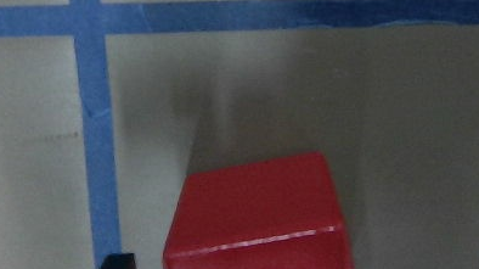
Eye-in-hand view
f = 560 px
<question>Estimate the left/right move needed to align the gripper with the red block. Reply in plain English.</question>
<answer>From here, 1.4 centimeters left.</answer>
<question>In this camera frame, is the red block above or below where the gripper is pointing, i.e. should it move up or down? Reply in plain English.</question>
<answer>Up, toward the red block.</answer>
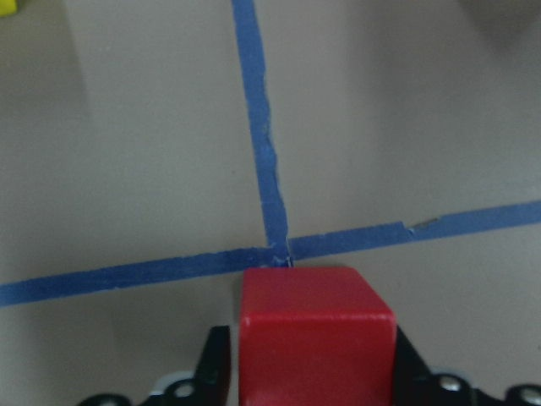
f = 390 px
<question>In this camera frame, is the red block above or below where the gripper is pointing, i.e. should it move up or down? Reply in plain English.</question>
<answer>Up, toward the red block.</answer>
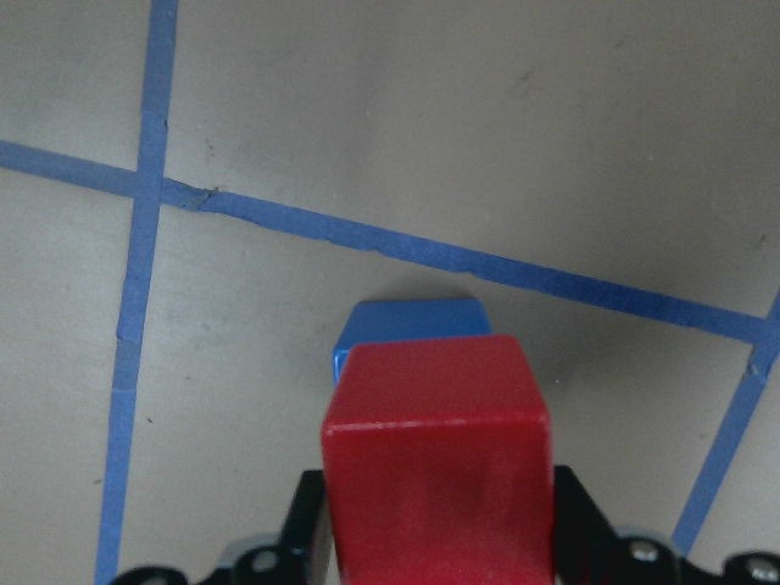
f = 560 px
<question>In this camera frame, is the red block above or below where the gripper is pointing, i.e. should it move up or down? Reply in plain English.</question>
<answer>Up, toward the red block.</answer>
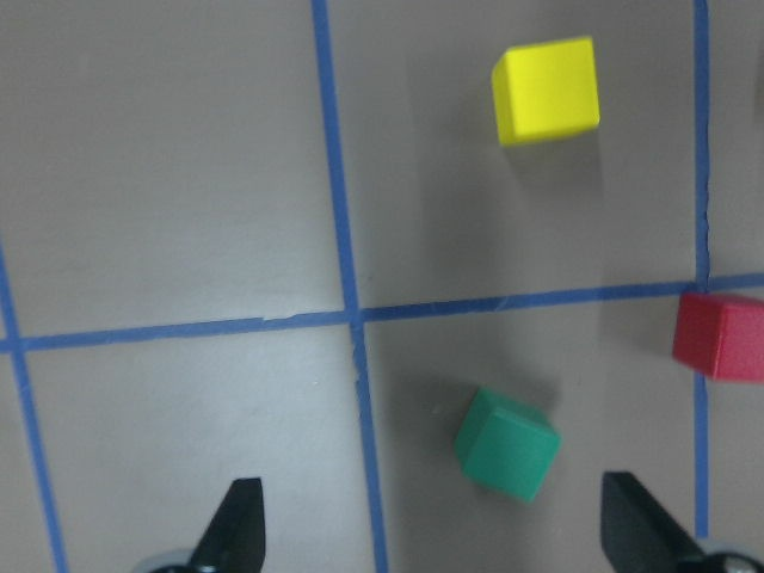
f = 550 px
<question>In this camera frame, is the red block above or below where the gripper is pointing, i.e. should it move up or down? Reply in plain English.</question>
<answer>Up, toward the red block.</answer>
